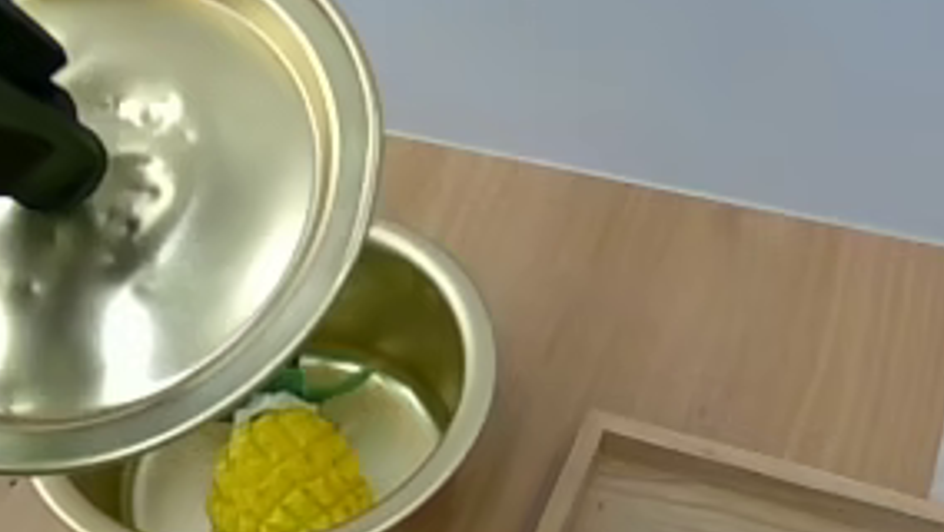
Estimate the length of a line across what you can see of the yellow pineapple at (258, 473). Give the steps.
Actual span ~ 5.1 cm
Edge pixels: (207, 491), (349, 444)
Span in pixels = sqrt((349 - 207)**2 + (491 - 444)**2) = 150 px
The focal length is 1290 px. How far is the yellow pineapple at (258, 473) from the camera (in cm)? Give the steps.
Depth = focal length * actual span / span in pixels = 1290 * 5.1 / 150 = 43.9 cm
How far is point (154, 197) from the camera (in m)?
0.35
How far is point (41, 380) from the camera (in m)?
0.33
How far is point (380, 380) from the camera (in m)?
0.52
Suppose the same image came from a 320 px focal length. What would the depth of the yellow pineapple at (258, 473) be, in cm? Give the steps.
Depth = focal length * actual span / span in pixels = 320 * 5.1 / 150 = 10.9 cm
